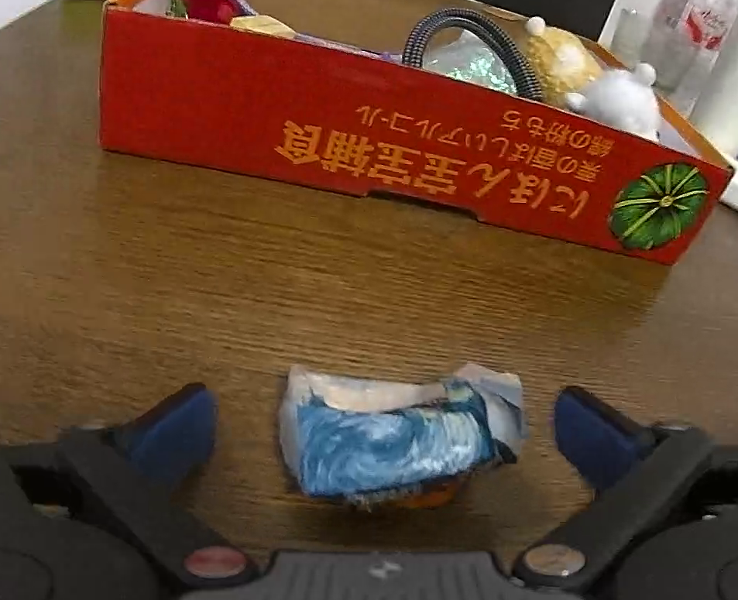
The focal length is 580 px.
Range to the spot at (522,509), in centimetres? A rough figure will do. 17 cm
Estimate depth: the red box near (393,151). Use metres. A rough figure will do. 0.26 m
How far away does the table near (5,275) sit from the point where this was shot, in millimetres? 180 mm
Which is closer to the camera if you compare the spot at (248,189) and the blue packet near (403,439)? The blue packet near (403,439)
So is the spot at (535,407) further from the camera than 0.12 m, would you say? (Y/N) Y
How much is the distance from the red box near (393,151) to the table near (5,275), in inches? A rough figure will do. 7 in
